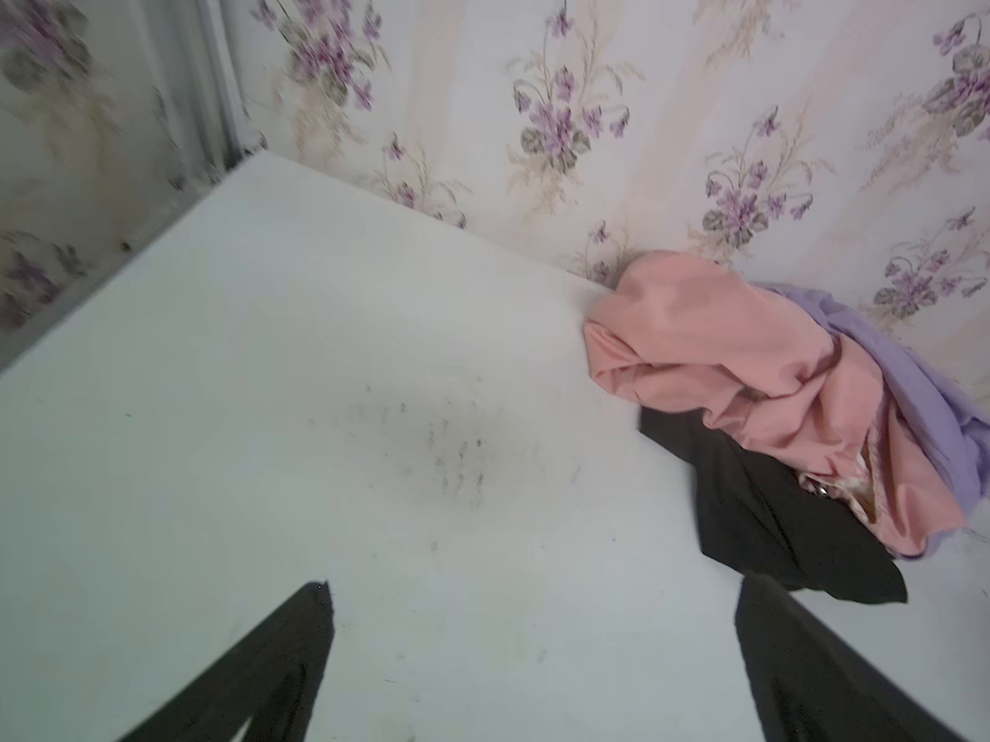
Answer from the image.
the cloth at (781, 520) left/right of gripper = right
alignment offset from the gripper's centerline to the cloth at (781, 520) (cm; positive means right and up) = 19, -16
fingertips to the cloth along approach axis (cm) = 18
